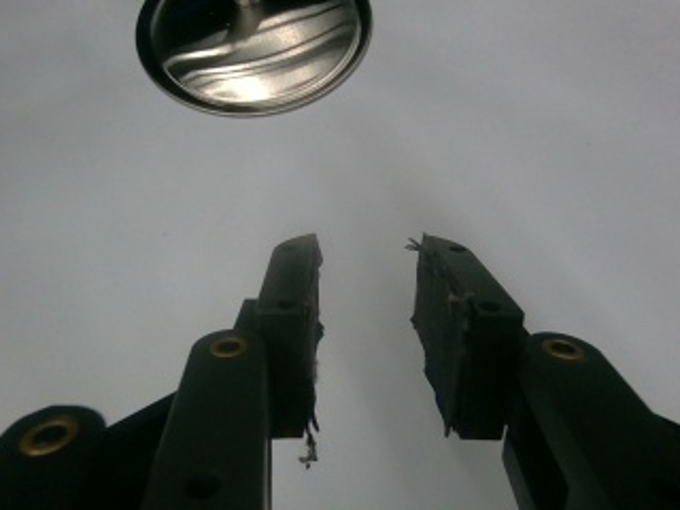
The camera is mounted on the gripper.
- How far does the spot at pixel (300, 253) lie from the point of view of this shot? Use mm. Format: JSON
- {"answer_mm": 98}
- How far does the spot at pixel (343, 489) lie from the point of view of this shot? Use mm. Format: JSON
- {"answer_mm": 192}
- How far does the spot at pixel (630, 447) lie from the point of view of this shot? Use mm. Format: JSON
- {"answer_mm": 54}
- How far does the spot at pixel (362, 185) lie from the point of view of this shot? Use mm. Format: JSON
- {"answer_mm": 246}
- How far does the spot at pixel (158, 417) lie from the point of view of this shot? Use mm. Format: JSON
- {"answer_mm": 66}
- How far does the spot at pixel (107, 364) lie from the point of view of this shot? Use mm. Format: JSON
- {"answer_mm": 209}
- How far does the spot at pixel (530, 96) lie from the point of view of this shot? Use mm. Format: JSON
- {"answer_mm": 268}
- How long would a straight line from the spot at pixel (530, 96) to the spot at pixel (630, 447) be? Use mm. Format: JSON
- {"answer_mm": 254}
